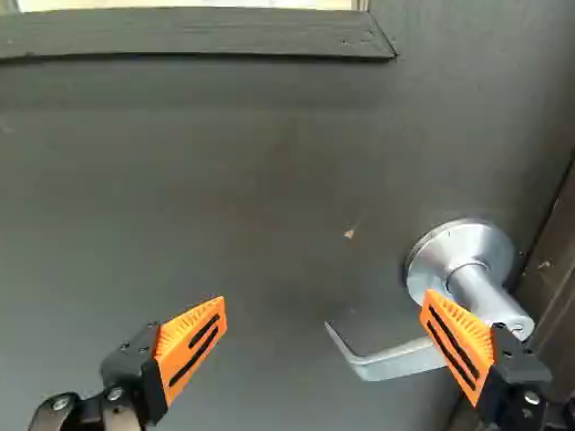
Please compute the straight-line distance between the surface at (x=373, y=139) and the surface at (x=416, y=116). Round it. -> Around 3 centimeters.
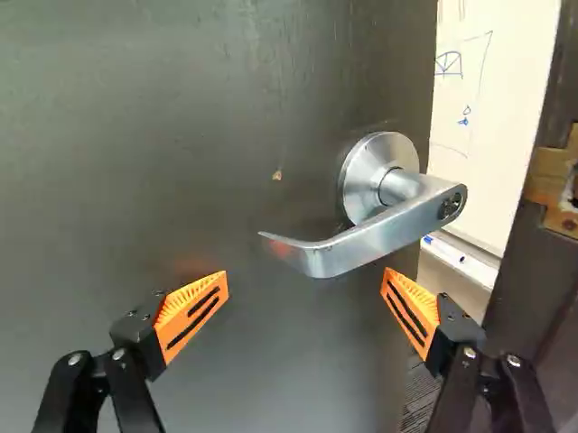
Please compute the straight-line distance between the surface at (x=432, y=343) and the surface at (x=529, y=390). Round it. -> Around 4 centimeters.
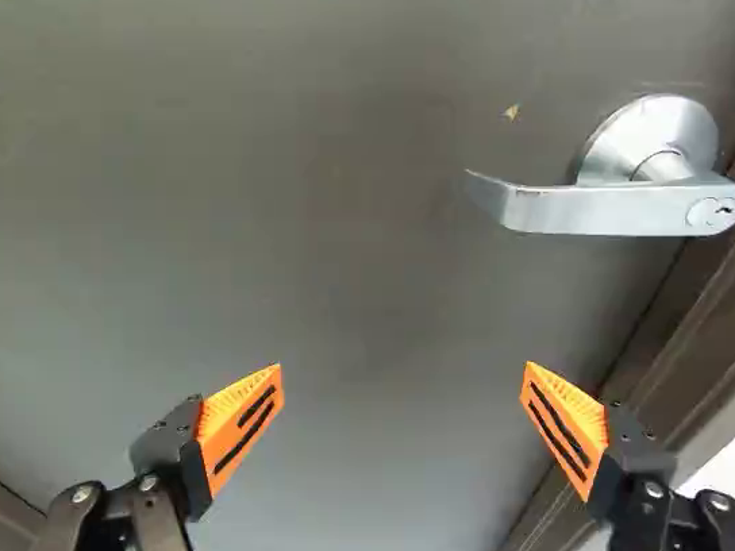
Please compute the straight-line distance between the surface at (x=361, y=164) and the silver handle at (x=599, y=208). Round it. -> Around 14 centimeters.
